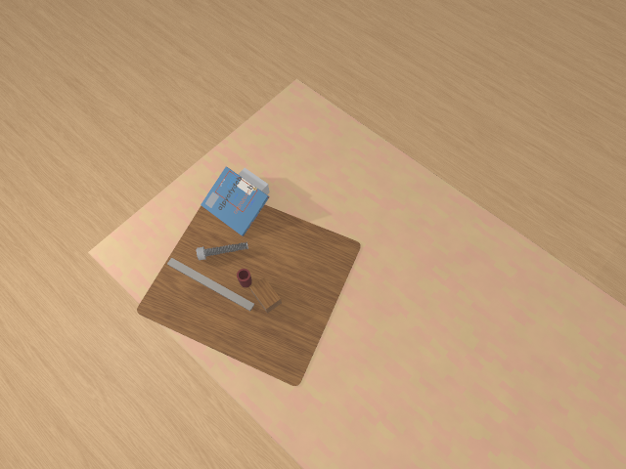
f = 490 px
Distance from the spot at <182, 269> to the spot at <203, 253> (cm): 6.7
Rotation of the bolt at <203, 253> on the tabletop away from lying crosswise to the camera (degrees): 11
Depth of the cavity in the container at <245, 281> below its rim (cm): 4.6
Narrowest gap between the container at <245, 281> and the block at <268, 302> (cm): 1.3
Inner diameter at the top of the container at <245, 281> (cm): 2.3
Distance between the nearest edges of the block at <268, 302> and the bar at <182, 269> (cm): 1.2
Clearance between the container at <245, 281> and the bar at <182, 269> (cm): 2.3
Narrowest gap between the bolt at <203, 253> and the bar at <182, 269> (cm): 2.7
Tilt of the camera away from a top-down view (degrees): 26
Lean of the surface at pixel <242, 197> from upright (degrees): 65
